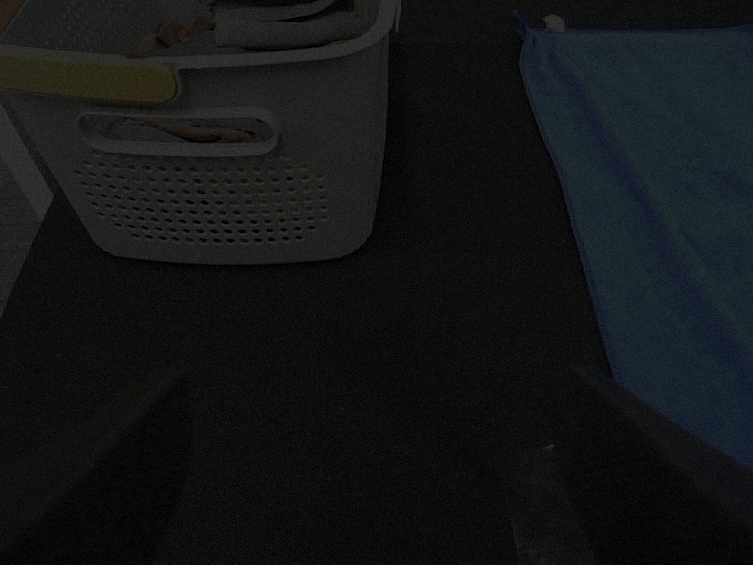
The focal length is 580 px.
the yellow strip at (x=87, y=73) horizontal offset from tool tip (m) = 0.151 to the left
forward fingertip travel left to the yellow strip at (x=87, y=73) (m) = 0.230
